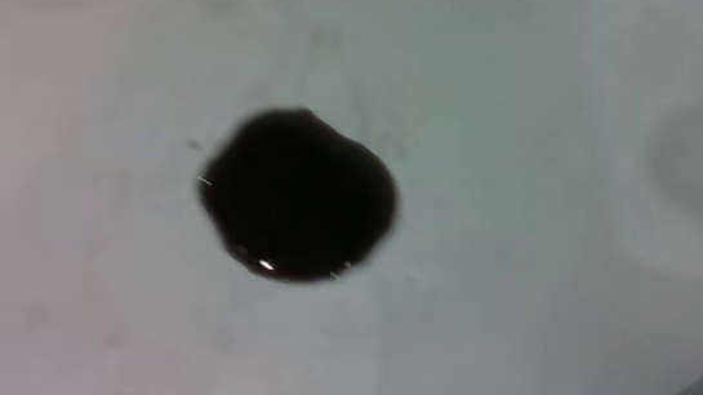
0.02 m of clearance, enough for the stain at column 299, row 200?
no
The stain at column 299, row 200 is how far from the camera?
201 mm
